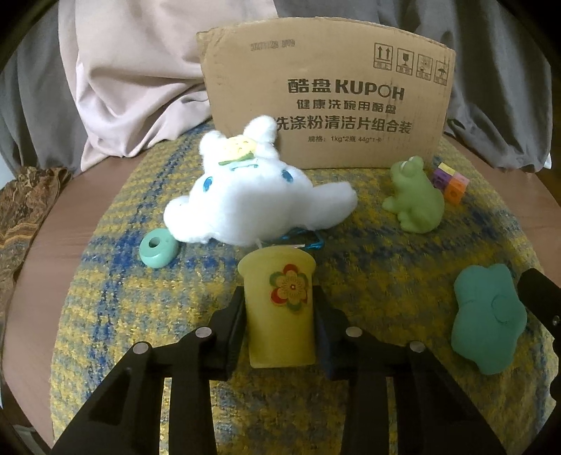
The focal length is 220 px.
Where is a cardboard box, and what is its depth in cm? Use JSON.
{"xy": [353, 93], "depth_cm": 14.3}
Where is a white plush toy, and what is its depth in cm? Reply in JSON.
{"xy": [250, 198], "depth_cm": 12.2}
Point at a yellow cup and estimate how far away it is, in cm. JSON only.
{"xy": [277, 274], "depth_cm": 9.9}
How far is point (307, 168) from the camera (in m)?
0.210
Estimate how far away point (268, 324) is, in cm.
9.0
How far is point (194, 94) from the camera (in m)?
0.332
